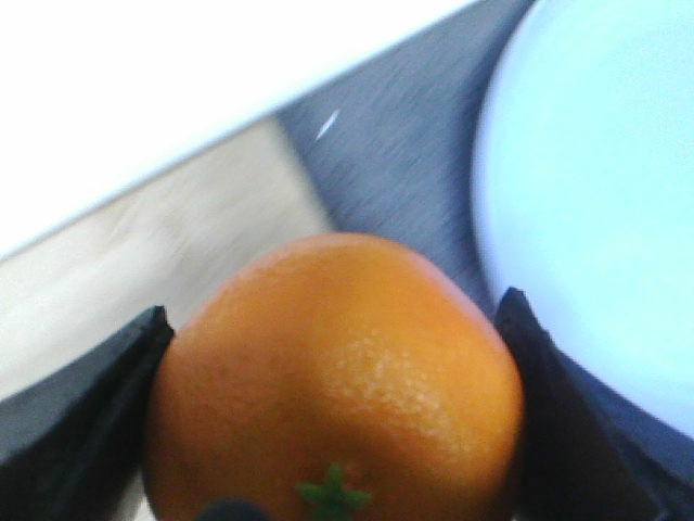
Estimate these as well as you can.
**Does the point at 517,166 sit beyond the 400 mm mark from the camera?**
Nope

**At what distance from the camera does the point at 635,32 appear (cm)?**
Approximately 23.9 cm

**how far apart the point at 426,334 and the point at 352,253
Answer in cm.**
Approximately 2.2 cm

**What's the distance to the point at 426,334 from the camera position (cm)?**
Approximately 8.6 cm

